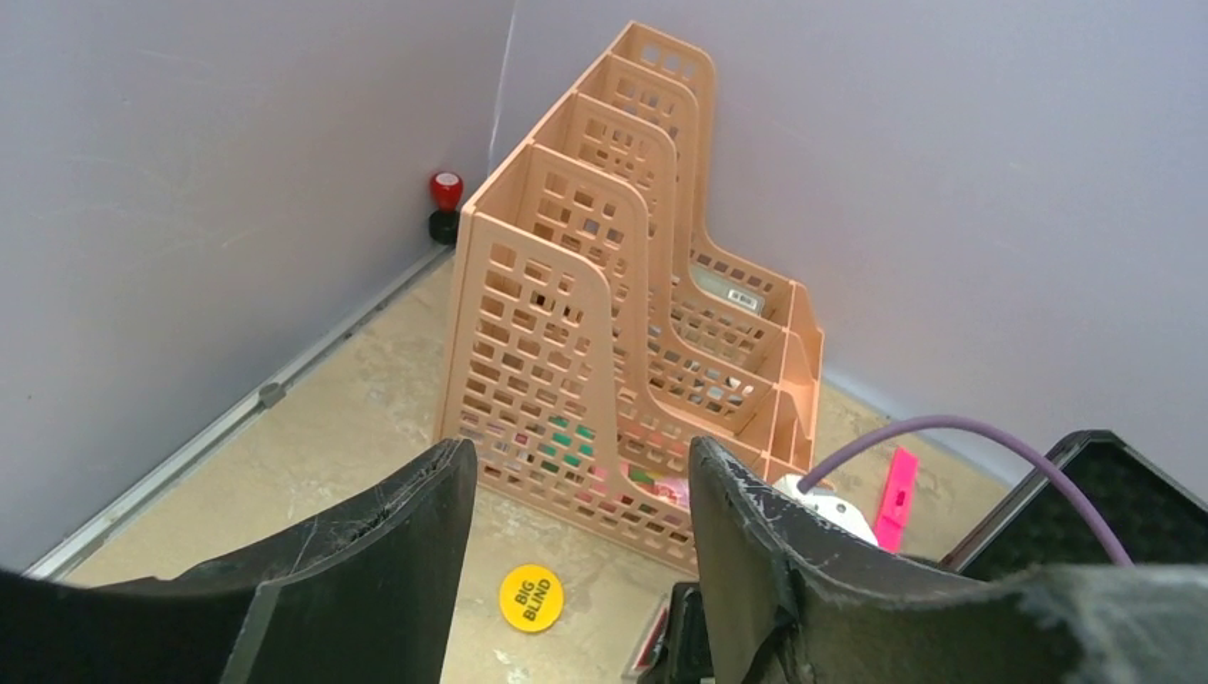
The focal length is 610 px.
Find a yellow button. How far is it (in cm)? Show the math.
Location: (530, 590)
Endpoints: (531, 565), (531, 631)
Size in pixels = 631 - 565 = 66 px
Physical size: about 4.8 cm
Distance = focal length * physical size / size in pixels = 610 * 4.8 / 66 = 44.4 cm
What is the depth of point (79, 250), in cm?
34.9
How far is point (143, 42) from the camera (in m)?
0.322
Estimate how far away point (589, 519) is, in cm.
50.5
